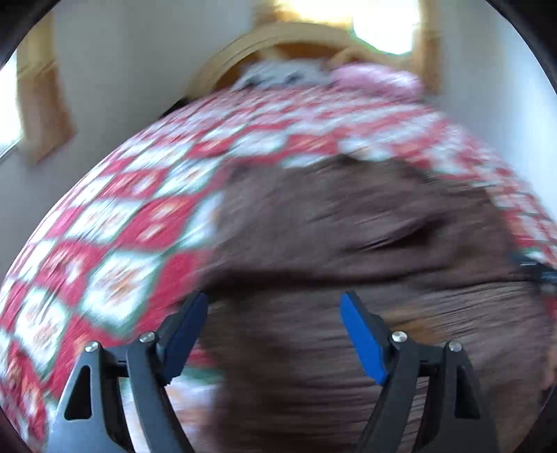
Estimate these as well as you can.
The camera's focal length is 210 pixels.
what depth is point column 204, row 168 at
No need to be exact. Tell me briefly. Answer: Close to 0.31 metres.
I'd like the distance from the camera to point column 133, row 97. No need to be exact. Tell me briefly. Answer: That's 1.23 metres.
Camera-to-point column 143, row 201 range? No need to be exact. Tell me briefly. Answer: About 0.26 metres.
